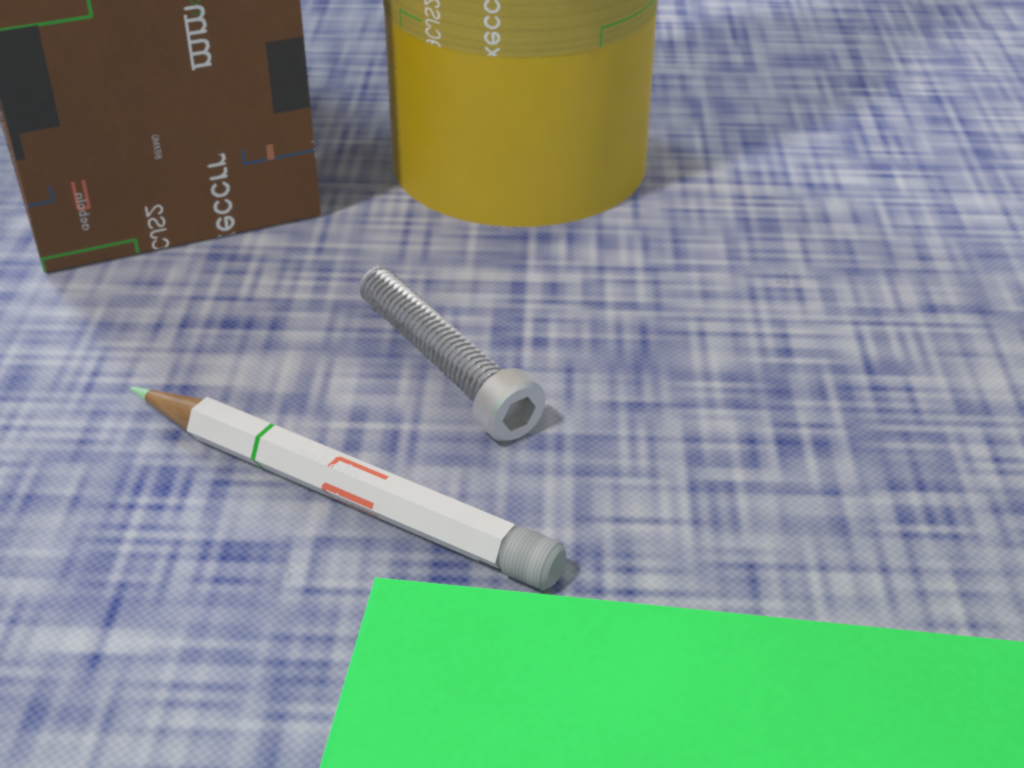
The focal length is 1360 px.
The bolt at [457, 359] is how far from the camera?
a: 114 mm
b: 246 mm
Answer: b
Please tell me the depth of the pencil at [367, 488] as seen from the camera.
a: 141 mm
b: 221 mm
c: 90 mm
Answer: b
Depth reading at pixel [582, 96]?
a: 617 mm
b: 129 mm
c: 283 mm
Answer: c
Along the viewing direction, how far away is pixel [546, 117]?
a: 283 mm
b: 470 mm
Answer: a
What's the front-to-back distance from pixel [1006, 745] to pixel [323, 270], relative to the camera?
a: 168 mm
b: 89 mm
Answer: a
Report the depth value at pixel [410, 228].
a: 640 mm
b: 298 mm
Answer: b
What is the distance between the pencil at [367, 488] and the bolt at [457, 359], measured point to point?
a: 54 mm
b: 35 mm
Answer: b
